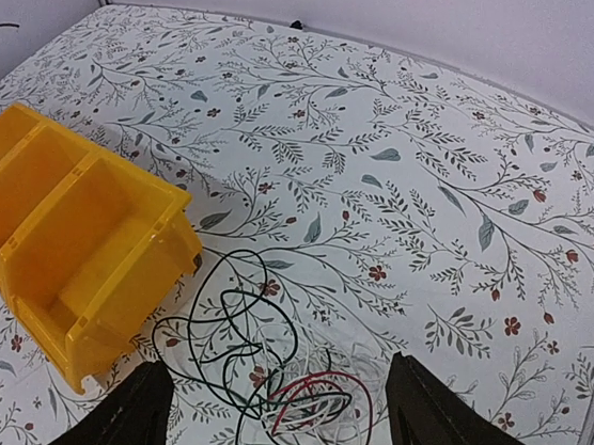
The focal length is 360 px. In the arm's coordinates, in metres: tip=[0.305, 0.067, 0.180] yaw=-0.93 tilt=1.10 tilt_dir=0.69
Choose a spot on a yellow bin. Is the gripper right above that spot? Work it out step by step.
Yellow bin: pixel (67, 238)
Where the gripper would land: (303, 411)
Offset right in the picture ~ -0.206 m
Offset up in the picture ~ 0.139 m
Picture right, in the arm's axes = (cos(yaw), sin(yaw)) = (cos(-0.93), sin(-0.93)) = (0.598, -0.802)
Picture up, in the arm's axes = (-sin(yaw), cos(yaw)) = (0.802, 0.598)
Move = offset right * picture right + offset up * picture up = -0.206 * (0.598, -0.802) + 0.139 * (0.802, 0.598) = (-0.012, 0.248) m
Target = tip + move = (0.305, 0.067) + (-0.012, 0.248) = (0.293, 0.315) m
Length of the move = sqrt((-0.012)**2 + 0.248**2) = 0.248 m
Lined up (within 0.02 m)? 0.248 >= 0.02, so no
